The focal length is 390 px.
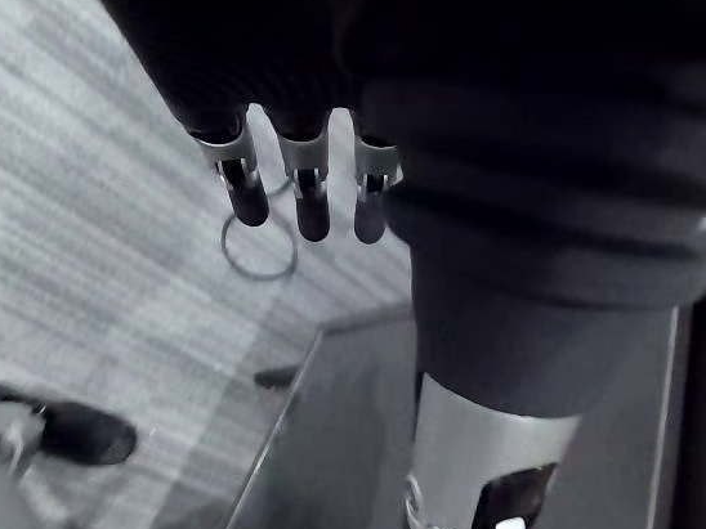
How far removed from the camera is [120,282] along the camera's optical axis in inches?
22.13

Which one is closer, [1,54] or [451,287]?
[451,287]

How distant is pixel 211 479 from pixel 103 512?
12.8 centimetres

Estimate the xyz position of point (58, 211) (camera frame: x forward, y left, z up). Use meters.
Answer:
(0.542, 0.378, 0.067)

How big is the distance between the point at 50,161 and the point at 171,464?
1.417 feet

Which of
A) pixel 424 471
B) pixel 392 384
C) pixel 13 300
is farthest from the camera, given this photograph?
pixel 13 300

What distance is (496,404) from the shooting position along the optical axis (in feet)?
0.210

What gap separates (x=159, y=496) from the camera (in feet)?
1.734

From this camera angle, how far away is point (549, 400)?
6.1cm

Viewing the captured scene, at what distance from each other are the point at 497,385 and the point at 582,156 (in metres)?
0.037

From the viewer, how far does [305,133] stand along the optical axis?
0.465 ft

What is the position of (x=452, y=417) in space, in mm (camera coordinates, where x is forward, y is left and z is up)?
(70, -19, -29)

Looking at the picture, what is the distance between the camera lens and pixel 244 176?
6.35 inches

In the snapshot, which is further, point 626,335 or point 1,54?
point 1,54

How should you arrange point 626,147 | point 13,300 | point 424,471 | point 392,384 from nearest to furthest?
point 626,147
point 424,471
point 392,384
point 13,300

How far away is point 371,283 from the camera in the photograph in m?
0.773

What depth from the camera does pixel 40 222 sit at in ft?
1.740

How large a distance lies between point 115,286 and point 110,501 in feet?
0.908

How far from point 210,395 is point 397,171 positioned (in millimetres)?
548

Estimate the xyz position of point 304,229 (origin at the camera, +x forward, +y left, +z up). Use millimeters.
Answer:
(199, 24, 17)

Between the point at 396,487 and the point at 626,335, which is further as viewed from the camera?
the point at 396,487

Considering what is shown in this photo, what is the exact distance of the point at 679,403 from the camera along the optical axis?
131 millimetres
